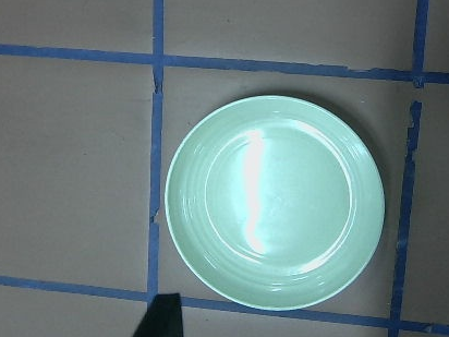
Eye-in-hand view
Where is the green plate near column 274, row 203 left-right relative to the gripper fingers, and how far? Roughly is fine. left: 3 centimetres
Please report the distance between the lens and the green plate. Roughly is fine. 48 centimetres
